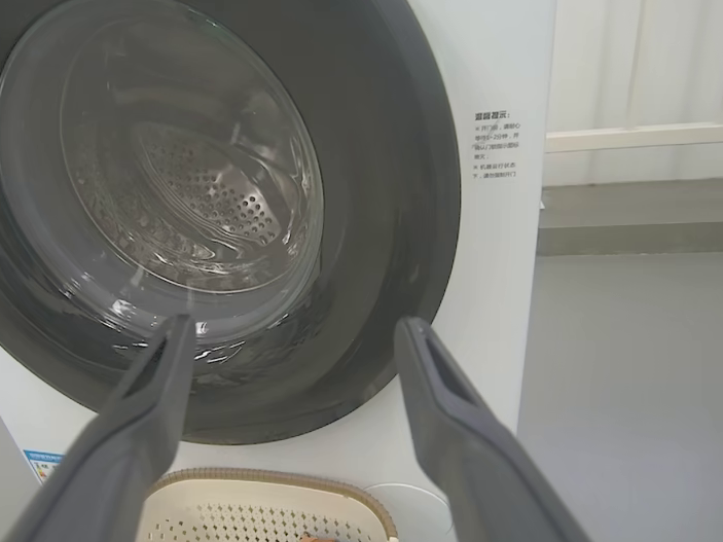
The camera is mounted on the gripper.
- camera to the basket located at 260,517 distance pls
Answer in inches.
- approx. 21.4 in
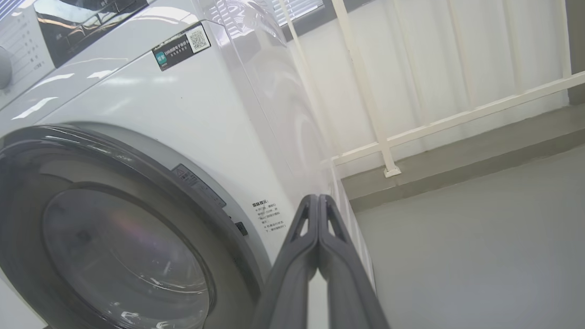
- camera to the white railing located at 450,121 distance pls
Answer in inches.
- approx. 38.3 in
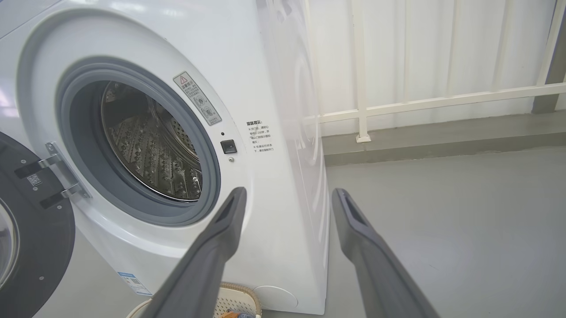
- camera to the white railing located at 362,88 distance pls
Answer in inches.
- approx. 37.1 in
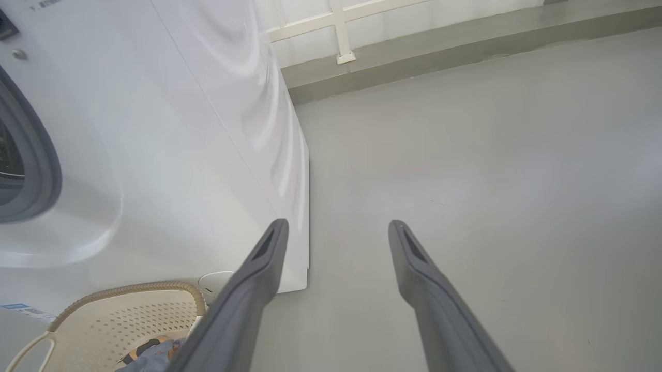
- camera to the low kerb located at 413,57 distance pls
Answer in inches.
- approx. 32.8 in
